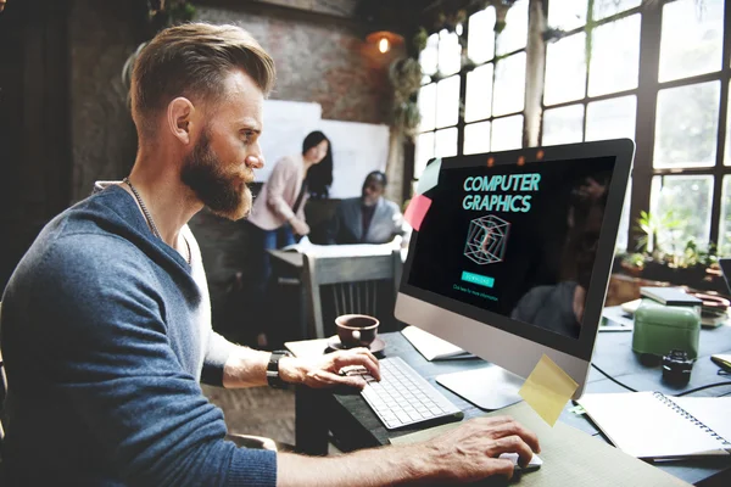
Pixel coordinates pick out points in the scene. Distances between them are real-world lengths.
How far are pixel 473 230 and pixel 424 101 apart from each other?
416cm

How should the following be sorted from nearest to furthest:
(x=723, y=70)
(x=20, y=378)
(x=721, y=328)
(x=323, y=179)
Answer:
(x=20, y=378), (x=721, y=328), (x=723, y=70), (x=323, y=179)

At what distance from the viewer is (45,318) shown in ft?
2.10

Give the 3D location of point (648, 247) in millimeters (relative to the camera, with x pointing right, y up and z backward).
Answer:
(1637, -25, -2600)

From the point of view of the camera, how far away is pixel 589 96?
2992 millimetres

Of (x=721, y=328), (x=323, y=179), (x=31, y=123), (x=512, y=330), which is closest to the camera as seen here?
(x=512, y=330)

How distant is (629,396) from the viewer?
94 cm

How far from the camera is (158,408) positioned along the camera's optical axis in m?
0.62

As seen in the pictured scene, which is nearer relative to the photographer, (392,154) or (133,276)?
(133,276)

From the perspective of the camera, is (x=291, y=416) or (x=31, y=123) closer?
(x=291, y=416)

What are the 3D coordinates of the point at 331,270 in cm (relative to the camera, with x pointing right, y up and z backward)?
(-13, -10, -169)

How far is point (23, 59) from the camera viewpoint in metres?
3.73

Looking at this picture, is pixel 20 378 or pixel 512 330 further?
pixel 512 330

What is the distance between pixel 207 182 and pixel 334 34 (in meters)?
4.46

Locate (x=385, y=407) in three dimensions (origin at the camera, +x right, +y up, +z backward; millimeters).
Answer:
(40, -325, -893)

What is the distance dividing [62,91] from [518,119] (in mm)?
3900

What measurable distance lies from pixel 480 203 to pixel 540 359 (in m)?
0.39

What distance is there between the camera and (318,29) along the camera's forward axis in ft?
15.8

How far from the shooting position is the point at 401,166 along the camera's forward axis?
5289mm

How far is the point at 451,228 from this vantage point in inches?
45.3

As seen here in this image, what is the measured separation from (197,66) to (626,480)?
1.06m

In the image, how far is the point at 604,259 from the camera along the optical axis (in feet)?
2.61

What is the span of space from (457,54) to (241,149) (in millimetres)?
3885
